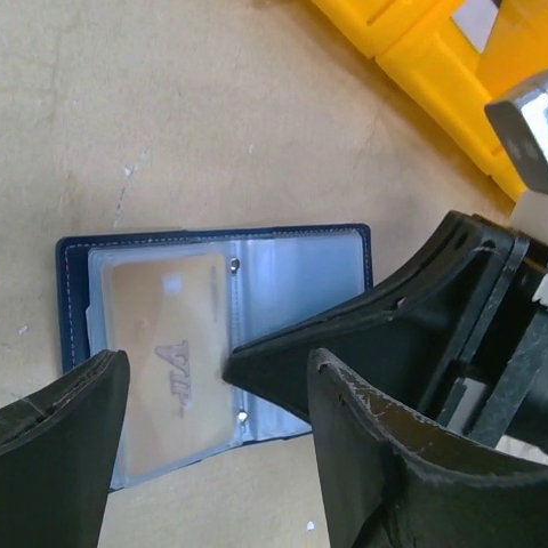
If you guide a person facing the camera toward the pale orange-tinted credit card located at column 164, row 293 by clock directions, with 12 straight ahead, is it closer to 9 o'clock or 3 o'clock?
3 o'clock

After a quarter turn to the right, which edge would the pale orange-tinted credit card located at column 164, row 293 be closer to, the top or bottom?
top

